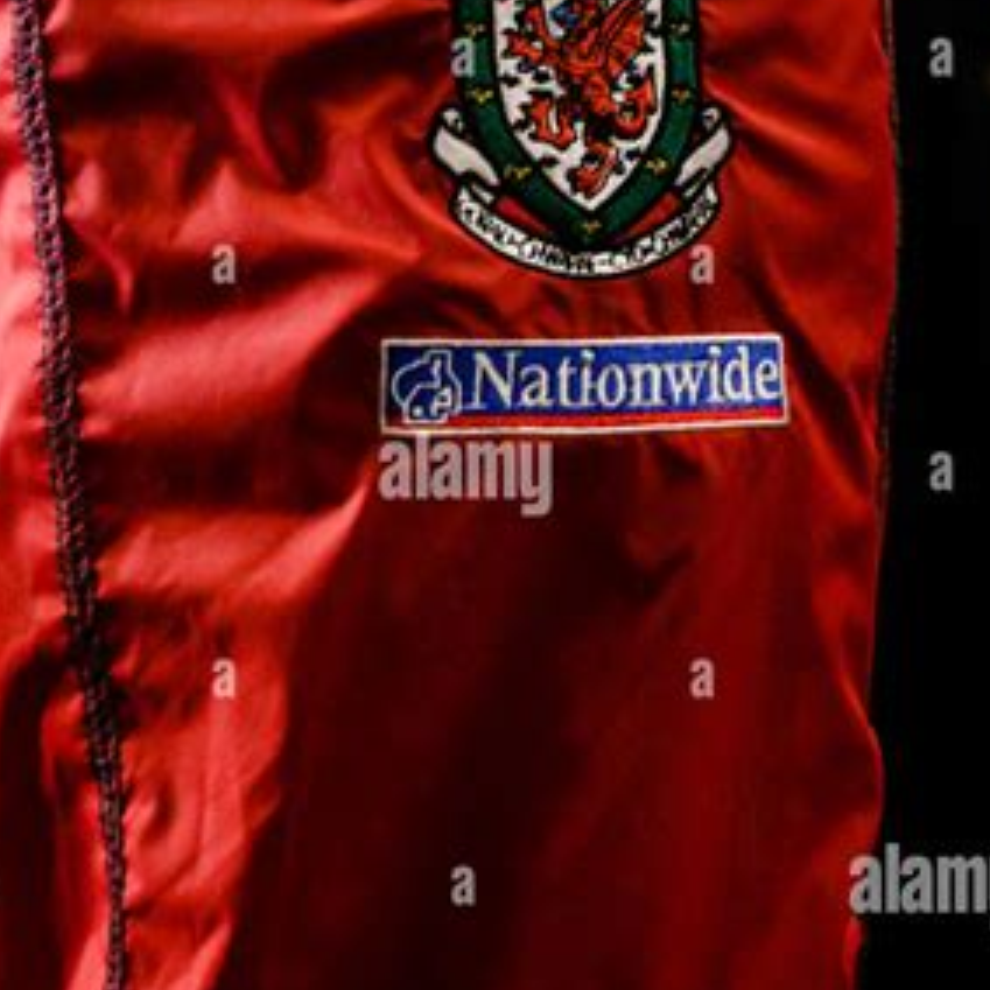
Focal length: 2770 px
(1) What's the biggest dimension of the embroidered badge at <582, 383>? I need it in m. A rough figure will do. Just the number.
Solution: 0.09
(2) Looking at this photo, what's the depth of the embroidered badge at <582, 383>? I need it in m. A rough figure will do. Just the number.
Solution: 0.61
